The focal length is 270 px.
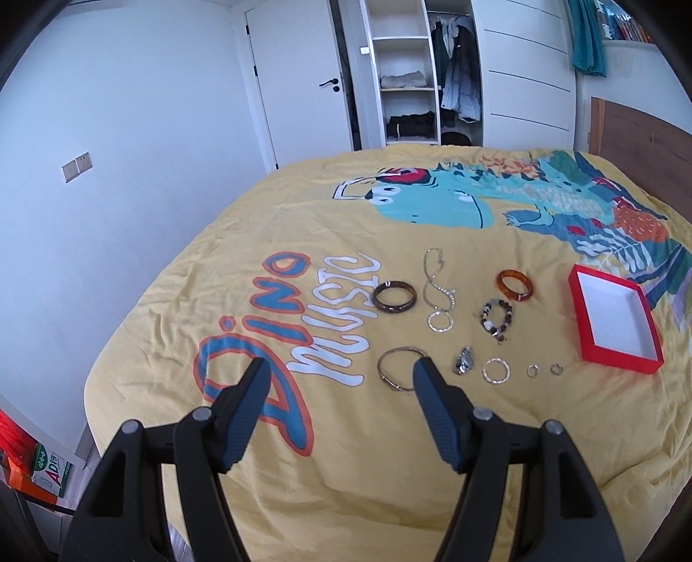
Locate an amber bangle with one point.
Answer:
(514,285)

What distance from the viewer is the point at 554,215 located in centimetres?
57.2

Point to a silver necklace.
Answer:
[439,294]

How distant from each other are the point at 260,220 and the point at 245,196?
1.208ft

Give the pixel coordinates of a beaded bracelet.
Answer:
[497,317]

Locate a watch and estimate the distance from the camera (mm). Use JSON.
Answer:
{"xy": [465, 359], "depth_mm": 329}

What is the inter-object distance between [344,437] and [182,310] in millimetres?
428

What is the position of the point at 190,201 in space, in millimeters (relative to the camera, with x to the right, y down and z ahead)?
(-1027, -605, 1512)

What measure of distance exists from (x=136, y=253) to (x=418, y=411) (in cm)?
156.4

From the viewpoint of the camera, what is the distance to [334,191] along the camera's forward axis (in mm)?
841

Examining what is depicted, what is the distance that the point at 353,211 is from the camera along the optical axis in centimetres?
70.2

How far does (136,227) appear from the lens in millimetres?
1126

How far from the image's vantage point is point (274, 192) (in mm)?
950

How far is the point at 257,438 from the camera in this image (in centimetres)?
27.5

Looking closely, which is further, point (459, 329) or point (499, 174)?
point (499, 174)

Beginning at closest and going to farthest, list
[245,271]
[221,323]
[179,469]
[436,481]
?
1. [179,469]
2. [436,481]
3. [221,323]
4. [245,271]

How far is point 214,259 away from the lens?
0.632 metres

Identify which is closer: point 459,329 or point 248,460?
point 248,460

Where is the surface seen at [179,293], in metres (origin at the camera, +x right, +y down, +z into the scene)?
(-0.378, 0.005, 0.535)

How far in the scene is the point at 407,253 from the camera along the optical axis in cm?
52.8

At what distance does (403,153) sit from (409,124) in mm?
678

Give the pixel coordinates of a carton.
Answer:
(52, 471)

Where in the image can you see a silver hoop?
(495, 371)
